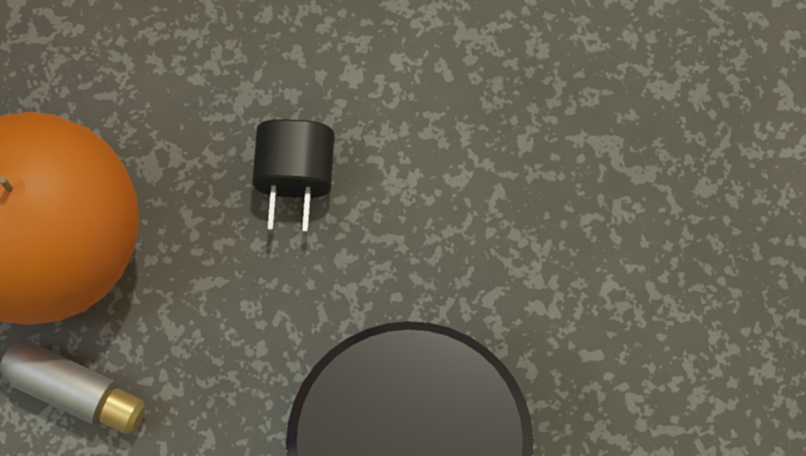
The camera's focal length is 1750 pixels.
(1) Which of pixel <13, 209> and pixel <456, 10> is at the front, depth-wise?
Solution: Pixel <13, 209>, by the look of it.
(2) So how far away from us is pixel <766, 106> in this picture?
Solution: Close to 667 mm.
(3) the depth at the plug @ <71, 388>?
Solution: Maybe 622 mm.
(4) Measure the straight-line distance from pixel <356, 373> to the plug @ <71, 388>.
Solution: 103 mm
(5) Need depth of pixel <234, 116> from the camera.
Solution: Around 669 mm.
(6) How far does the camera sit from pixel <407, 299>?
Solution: It's roughly 647 mm from the lens.
